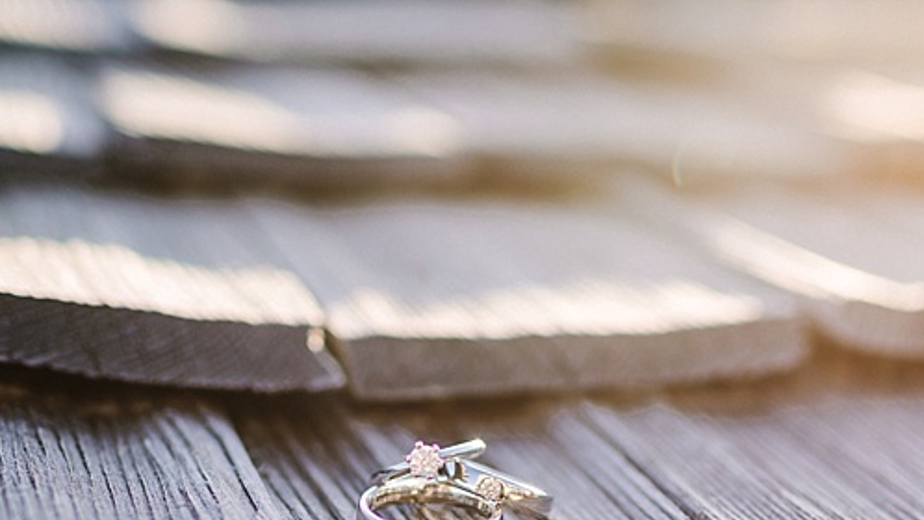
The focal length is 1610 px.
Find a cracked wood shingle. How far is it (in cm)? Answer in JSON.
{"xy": [526, 299], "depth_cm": 29.4}
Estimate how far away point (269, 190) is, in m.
0.342
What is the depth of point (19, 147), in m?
0.312
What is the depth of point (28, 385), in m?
0.262
